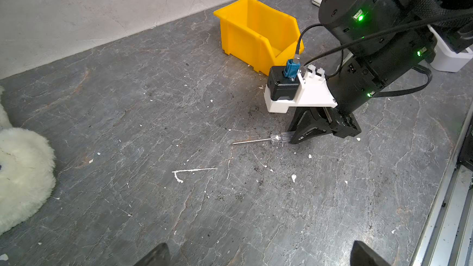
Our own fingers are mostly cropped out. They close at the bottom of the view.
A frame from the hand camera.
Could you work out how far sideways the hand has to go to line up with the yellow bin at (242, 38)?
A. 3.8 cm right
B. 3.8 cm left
B

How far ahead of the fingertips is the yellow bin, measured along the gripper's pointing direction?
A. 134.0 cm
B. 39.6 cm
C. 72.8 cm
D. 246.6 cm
B

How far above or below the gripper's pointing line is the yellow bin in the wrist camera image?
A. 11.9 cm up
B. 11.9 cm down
A

